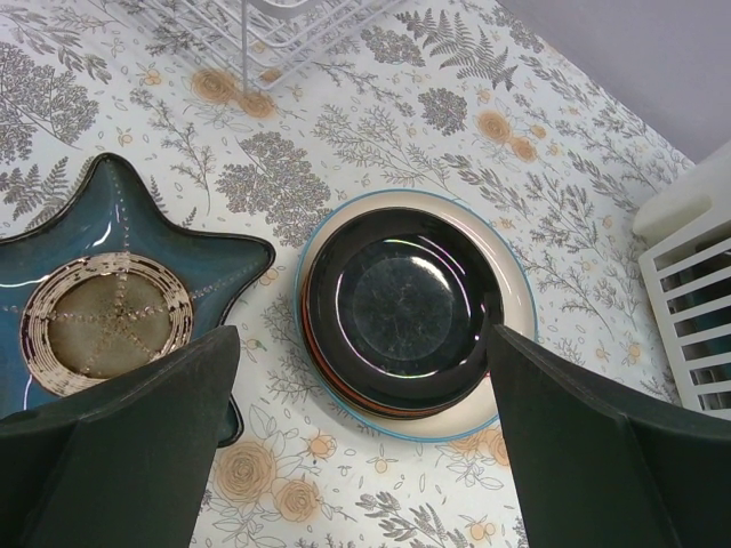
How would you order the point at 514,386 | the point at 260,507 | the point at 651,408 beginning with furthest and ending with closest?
1. the point at 260,507
2. the point at 514,386
3. the point at 651,408

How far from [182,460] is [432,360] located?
240 mm

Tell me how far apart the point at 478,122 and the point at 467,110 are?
0.018 metres

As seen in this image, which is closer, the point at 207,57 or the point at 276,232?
the point at 276,232

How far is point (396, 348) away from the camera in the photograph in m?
0.325

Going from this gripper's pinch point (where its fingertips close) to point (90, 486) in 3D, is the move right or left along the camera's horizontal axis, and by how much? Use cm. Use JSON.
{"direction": "left", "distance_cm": 4.2}

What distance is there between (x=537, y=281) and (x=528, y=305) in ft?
0.199

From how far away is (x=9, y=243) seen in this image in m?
0.279

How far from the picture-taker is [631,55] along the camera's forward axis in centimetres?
54.1

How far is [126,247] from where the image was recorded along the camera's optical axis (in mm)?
324

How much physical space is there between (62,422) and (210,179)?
1.084 ft

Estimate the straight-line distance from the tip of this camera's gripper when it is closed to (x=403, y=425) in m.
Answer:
0.194

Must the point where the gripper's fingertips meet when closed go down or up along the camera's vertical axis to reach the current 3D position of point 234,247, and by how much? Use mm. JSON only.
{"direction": "up", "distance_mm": 42}

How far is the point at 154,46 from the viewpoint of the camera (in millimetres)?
401

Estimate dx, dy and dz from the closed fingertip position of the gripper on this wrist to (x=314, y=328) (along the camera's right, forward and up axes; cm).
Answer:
(-3.3, 15.1, -1.4)

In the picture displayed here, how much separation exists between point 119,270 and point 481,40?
469 mm

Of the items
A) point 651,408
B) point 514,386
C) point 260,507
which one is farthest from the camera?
point 260,507

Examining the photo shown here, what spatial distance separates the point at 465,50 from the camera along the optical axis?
514mm

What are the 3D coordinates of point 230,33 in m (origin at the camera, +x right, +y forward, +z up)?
(-0.131, 0.429, 0.237)

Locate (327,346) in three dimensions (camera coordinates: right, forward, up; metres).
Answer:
(-0.026, 0.299, -0.045)

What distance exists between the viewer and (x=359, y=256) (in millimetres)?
332

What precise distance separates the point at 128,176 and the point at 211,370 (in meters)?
0.249

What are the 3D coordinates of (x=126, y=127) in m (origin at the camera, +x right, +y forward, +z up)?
(-0.198, 0.367, 0.125)

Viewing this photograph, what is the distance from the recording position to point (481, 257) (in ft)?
1.141

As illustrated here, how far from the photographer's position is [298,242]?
375 mm

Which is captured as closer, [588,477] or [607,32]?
[588,477]

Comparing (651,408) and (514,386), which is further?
(514,386)
